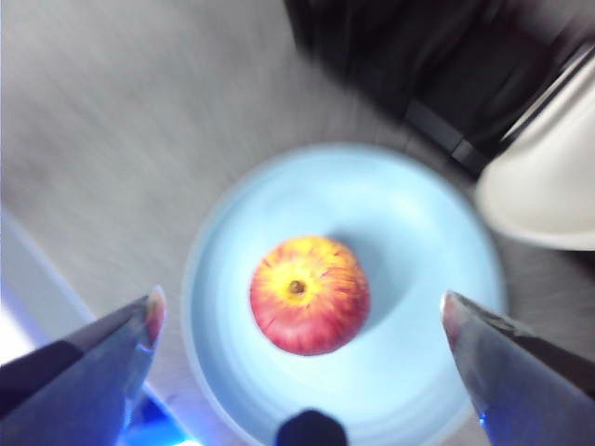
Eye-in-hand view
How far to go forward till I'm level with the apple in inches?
3.0 inches
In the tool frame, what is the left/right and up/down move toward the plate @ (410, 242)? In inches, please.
2.8 inches right, 1.7 inches down
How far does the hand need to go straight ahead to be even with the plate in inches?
5.6 inches
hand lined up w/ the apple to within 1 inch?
no
